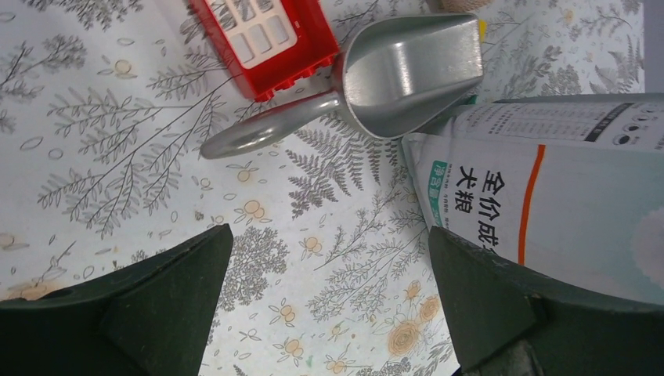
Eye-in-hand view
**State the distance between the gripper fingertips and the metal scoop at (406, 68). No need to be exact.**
193 millimeters.

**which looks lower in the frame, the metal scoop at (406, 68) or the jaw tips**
The jaw tips.

